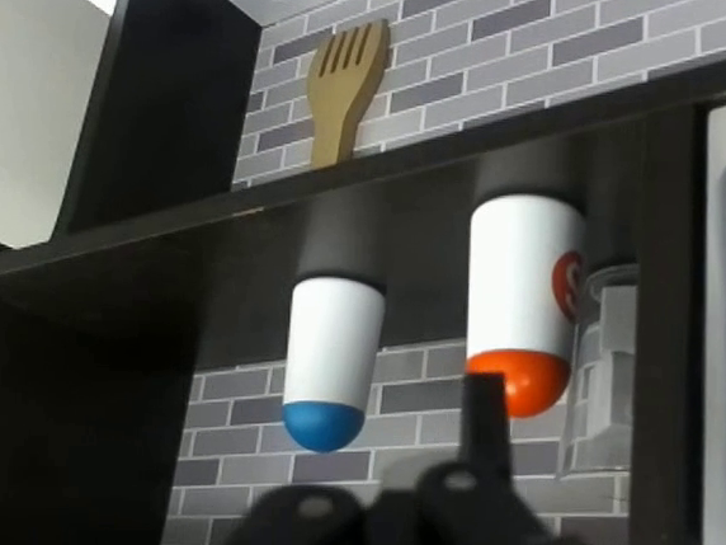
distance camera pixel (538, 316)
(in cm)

Estimated at 25 cm.

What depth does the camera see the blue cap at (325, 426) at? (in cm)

I'd say 32 cm.

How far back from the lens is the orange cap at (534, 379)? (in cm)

Close to 24 cm.

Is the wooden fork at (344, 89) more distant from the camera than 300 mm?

Yes.

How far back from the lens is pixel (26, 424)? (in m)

Somewhere near 0.41 m.

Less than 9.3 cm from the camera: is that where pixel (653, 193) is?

No.

